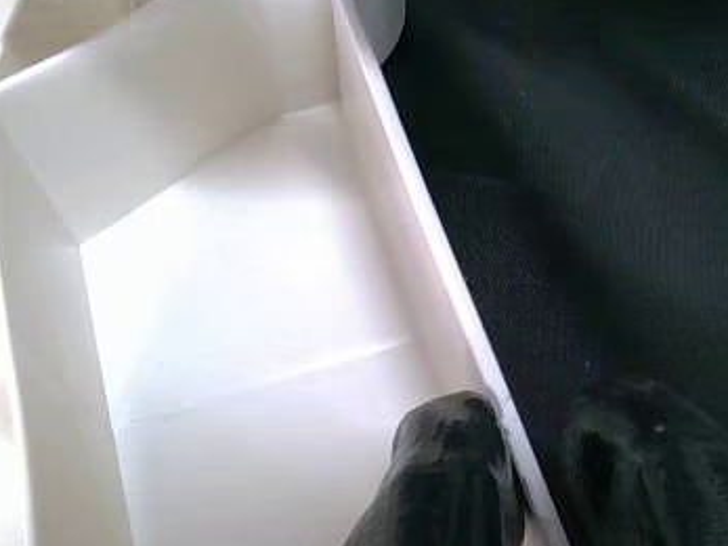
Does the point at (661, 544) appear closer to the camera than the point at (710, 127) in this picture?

Yes

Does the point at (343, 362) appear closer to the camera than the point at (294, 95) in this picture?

Yes

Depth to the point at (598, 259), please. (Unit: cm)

Roughly 14.2 centimeters

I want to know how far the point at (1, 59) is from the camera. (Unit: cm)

Roughly 16.0 centimeters

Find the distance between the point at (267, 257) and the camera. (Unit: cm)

Roughly 15.7 centimeters

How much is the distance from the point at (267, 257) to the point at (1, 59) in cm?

Roughly 5.6 centimeters

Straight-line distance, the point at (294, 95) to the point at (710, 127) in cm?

Roughly 7.7 centimeters

